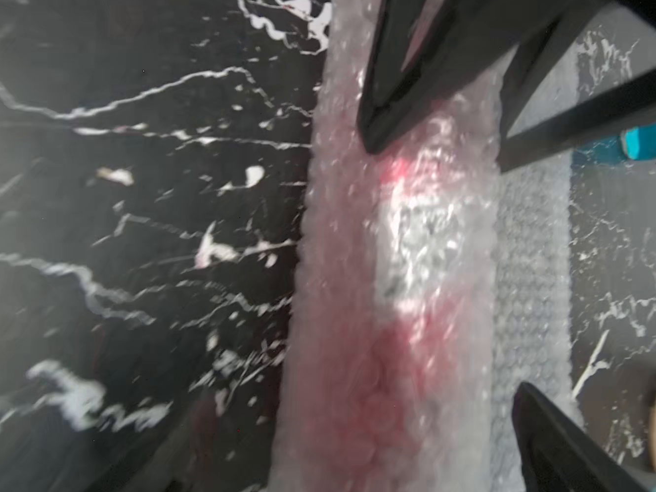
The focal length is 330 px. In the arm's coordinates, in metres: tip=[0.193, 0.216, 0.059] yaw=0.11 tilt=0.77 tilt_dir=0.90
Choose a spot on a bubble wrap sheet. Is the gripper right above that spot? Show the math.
Bubble wrap sheet: at (384, 253)
Where the gripper would land: (298, 348)
Gap right in the image ≈ 0.004 m
Gap up in the image ≈ 0.040 m
Image right, in the arm's axes = (cos(yaw), sin(yaw)) = (cos(0.11), sin(0.11)) = (0.994, 0.110)
Image up, in the arm's axes = (-sin(yaw), cos(yaw)) = (-0.110, 0.994)
Move = gap right · image right + gap up · image up = 0.004 · (0.994, 0.110) + 0.040 · (-0.110, 0.994) = (0.000, 0.040) m
Goal = tip + move = (0.193, 0.216) + (0.000, 0.040) = (0.193, 0.256) m
Length of the move = √(0.000² + 0.040²) = 0.040 m
Lined up (within 0.02 m)? 0.040 ≥ 0.02, so no
